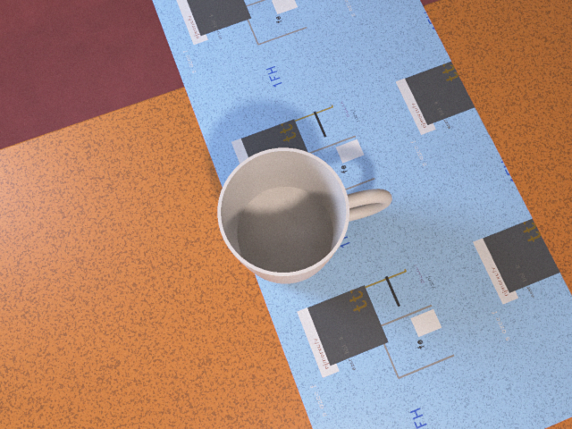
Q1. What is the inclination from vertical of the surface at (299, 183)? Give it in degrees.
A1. 3°

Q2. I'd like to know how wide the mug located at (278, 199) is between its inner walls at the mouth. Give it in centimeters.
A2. 8.3 cm

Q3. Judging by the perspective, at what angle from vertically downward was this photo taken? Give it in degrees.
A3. 13°

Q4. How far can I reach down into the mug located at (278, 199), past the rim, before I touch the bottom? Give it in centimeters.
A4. 7.6 cm

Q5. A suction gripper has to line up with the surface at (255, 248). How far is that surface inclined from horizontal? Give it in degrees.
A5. 0°

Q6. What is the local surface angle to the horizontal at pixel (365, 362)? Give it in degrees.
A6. 0°

